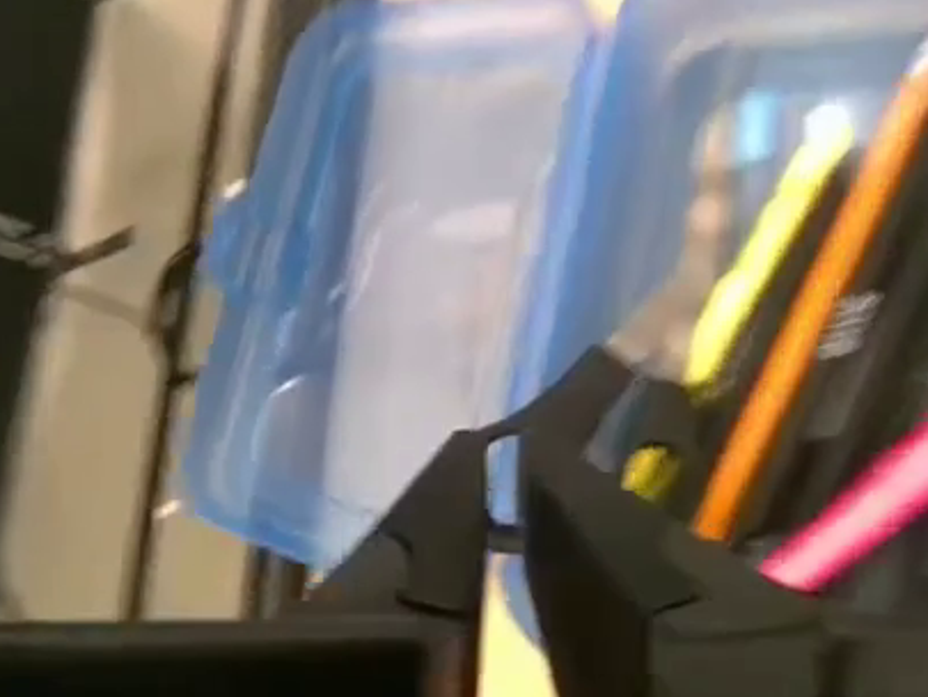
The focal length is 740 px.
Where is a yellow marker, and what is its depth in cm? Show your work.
Position in the image: (738, 292)
Edges: (687, 384), (841, 113)
Apparent size = √((841 − 687)² + (384 − 113)²) = 312 px
Real size ≈ 10.5 cm
Distance = focal length × real size / apparent size = 740 × 10.5 / 312 = 24.9 cm
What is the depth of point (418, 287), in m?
0.33
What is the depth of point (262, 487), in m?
0.34
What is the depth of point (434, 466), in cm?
9.2
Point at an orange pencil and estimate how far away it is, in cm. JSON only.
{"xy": [926, 83], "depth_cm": 23.3}
